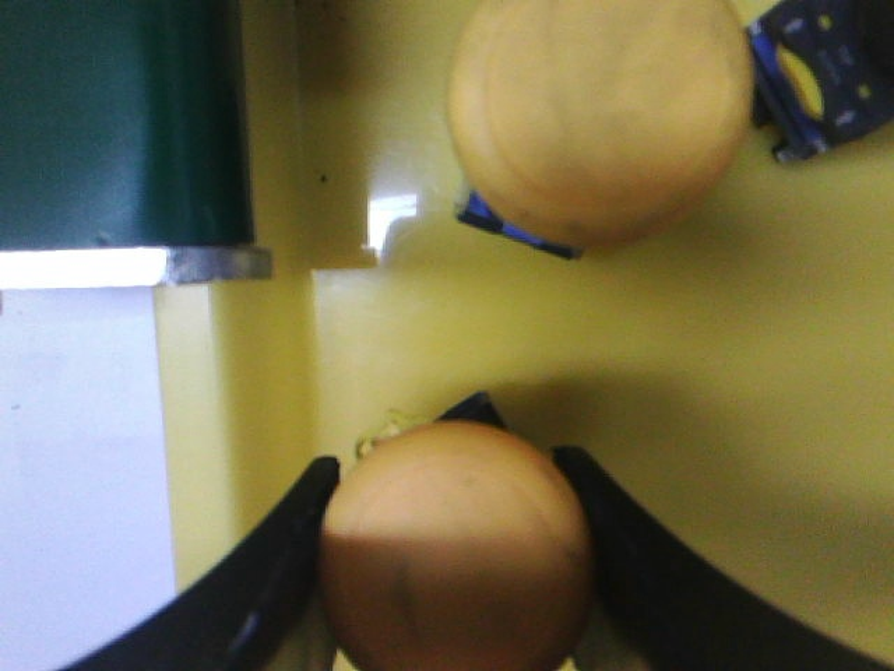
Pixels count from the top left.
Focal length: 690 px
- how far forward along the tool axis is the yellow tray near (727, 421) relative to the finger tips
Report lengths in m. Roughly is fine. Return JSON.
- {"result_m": 0.05}
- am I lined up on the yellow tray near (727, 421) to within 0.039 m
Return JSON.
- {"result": false}
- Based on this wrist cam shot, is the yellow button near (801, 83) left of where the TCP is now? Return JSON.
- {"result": false}
